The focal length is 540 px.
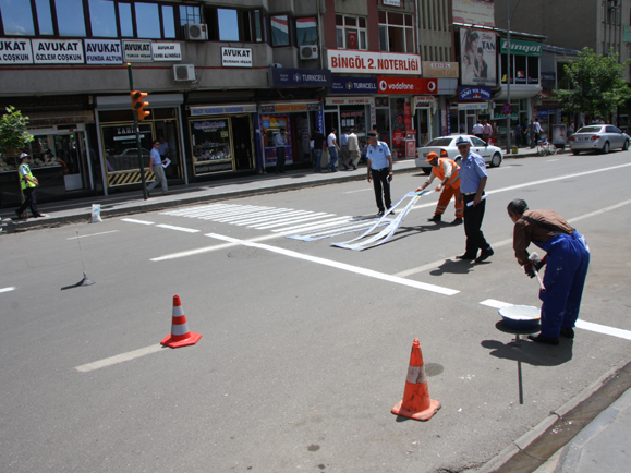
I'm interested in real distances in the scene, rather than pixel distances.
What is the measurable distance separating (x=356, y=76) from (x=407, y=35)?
593 cm

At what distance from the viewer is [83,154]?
1984cm

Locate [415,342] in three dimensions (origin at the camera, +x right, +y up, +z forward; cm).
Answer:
(70, -74, 376)

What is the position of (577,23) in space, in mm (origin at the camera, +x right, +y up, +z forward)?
(23626, 19246, 48580)

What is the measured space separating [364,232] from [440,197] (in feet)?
6.34

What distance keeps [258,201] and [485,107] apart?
79.2 ft

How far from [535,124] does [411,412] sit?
114 feet

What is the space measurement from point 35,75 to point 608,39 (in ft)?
164

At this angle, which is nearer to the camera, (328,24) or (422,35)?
(328,24)

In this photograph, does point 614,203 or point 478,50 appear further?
point 478,50

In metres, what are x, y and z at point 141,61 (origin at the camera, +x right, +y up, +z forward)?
(-6.22, 6.24, 19.29)

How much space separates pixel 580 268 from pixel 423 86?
27.1 m

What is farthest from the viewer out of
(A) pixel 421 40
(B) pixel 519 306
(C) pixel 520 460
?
(A) pixel 421 40

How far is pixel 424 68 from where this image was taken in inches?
1214

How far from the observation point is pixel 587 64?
3612cm

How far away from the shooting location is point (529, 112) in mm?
40666

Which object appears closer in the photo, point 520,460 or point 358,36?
point 520,460

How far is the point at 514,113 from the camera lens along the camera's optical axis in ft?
129

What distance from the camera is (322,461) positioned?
342cm

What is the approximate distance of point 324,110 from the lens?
2640 centimetres

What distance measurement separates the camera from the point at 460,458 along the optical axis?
135 inches

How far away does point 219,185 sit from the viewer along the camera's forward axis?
2120cm

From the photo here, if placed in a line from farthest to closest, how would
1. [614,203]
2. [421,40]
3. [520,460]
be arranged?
1. [421,40]
2. [614,203]
3. [520,460]
